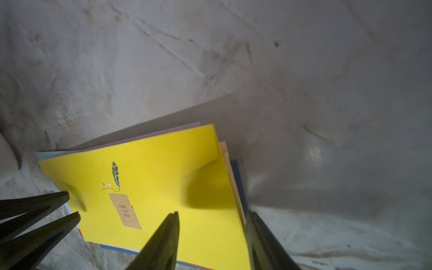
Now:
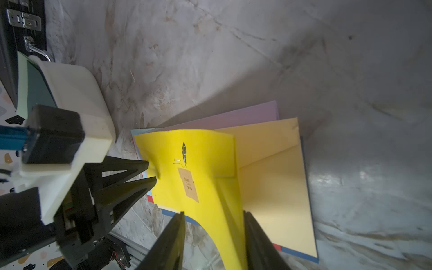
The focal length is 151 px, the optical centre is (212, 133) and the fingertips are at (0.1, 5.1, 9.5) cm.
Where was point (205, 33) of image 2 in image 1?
[102, 24]
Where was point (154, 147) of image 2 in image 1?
[70, 174]
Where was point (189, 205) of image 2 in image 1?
[130, 235]
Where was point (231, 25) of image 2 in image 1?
[134, 15]
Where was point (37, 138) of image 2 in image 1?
out of view
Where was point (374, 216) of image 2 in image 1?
[311, 237]
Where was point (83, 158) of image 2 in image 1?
out of view
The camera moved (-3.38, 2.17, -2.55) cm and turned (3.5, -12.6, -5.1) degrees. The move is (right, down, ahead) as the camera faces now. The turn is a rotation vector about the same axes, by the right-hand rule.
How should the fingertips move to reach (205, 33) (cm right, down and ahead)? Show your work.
Match in image 1: (102, 24)
Lens distortion: small
Without the rotation = (102, 24) rotated by (-3.5, 12.6, 5.1) degrees = (157, 42)
Parallax in x = 157 - 205 = -48 px
Pixels from centre = 157 - 212 = -55 px
Depth = (focal length * move right - pixels from centre * move ahead) / parallax = (151 * (-3.38) - (-55) * (-2.55)) / (-48) = (-510.38 - 140.25) / (-48) = -650.63 / (-48) = 13.6 cm
Right of the camera ≈ -0.7 cm
Down from the camera ≈ -8.5 cm
Offset = (right, down, depth) - fingertips = (-0.7, -8.5, 13.6) - (0.1, 5.1, 9.5) = (-0.8, -13.6, 4.1) cm
Between the fingers? no
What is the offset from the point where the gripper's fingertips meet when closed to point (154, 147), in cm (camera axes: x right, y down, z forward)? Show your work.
Match in image 1: (70, 174)
Lens distortion: small
Without the rotation = (70, 174) rotated by (-3.5, 12.6, 5.1) degrees = (118, 167)
Parallax in x = 118 - 154 = -36 px
Pixels from centre = 118 - 212 = -94 px
Depth = (focal length * move right - pixels from centre * move ahead) / parallax = (151 * (-3.38) - (-94) * (-2.55)) / (-36) = (-510.38 - 239.7) / (-36) = -750.08 / (-36) = 20.8 cm
Right of the camera ≈ -8.1 cm
Down from the camera ≈ 1.7 cm
Offset = (right, down, depth) - fingertips = (-8.1, 1.7, 20.8) - (0.1, 5.1, 9.5) = (-8.2, -3.4, 11.3) cm
Between the fingers? no
